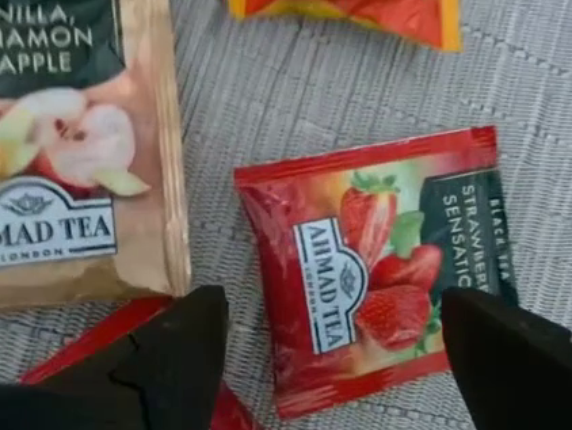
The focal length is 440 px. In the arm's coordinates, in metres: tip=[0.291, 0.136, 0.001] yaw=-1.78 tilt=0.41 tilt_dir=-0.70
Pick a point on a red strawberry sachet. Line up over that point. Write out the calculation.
Red strawberry sachet: at (378, 265)
Where the gripper would land: (333, 293)
Error right in the image: about 0.013 m
Error up in the image: about 0.007 m
Image right, in the arm's axes = (cos(yaw), sin(yaw)) = (cos(-1.78), sin(-1.78)) = (-0.208, -0.978)
Image up, in the arm's axes = (-sin(yaw), cos(yaw)) = (0.978, -0.208)
Move = error right * image right + error up * image up = 0.013 * (-0.208, -0.978) + 0.007 * (0.978, -0.208) = (0.004, -0.014) m
Goal = tip + move = (0.291, 0.136) + (0.004, -0.014) = (0.295, 0.122) m
Distance to move = sqrt(0.004^2 + (-0.014)^2) = 0.015 m
Lined up before the move (within 0.02 m)? 0.015 < 0.02, so yes
